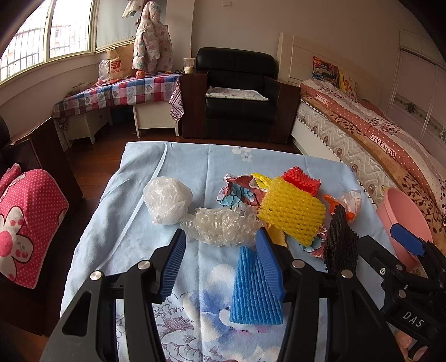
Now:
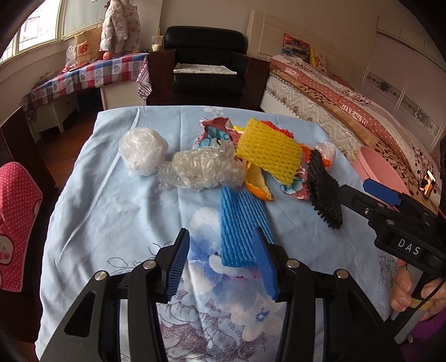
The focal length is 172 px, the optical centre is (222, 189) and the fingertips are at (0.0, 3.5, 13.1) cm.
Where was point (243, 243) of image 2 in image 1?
[253, 303]
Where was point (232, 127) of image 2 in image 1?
[256, 184]
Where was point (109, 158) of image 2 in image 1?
[135, 199]
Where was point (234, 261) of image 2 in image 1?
[242, 319]
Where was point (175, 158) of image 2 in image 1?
[197, 216]
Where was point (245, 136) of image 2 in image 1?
[269, 197]
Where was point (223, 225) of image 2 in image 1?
[236, 286]
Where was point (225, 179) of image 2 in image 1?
[245, 241]
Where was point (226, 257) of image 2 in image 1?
[235, 314]
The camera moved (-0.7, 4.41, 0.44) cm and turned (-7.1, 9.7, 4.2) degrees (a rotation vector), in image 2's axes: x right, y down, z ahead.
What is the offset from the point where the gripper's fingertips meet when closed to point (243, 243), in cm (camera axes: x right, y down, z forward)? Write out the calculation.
In image 1: (253, 303)
Lens distortion: too large to triangulate
Depth by eye ≈ 14.6 cm
Right of the camera ≈ 1.9 cm
Down from the camera ≈ 4.8 cm
Offset = (right, down, depth) − fingertips = (1.9, 4.8, 14.6) − (0.0, 3.5, 13.1) = (1.9, 1.3, 1.5) cm
Between the fingers? maybe
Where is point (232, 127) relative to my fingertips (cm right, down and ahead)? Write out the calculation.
In image 1: (256, 184)
Lens distortion: too large to triangulate
Depth by eye ≈ 20.0 cm
Right of the camera ≈ 1.2 cm
Down from the camera ≈ -7.5 cm
Offset = (right, down, depth) − fingertips = (1.2, -7.5, 20.0) − (0.0, 3.5, 13.1) = (1.2, -11.0, 6.9) cm
Between the fingers? no
